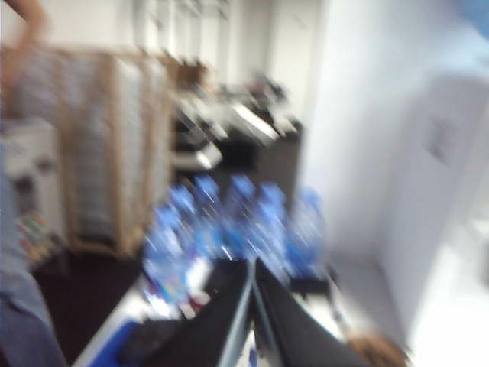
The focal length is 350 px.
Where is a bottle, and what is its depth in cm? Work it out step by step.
Pixel: (306, 236)
Endpoints: (287, 233), (324, 233)
Size in pixels = 324 − 287 = 37 px
Actual size ≈ 6.9 cm
Depth = focal length × actual size ÷ size in pixels = 350 × 6.9 ÷ 37 = 65.3 cm
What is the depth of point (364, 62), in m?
0.575
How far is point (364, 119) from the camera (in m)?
0.620
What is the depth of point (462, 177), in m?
0.401
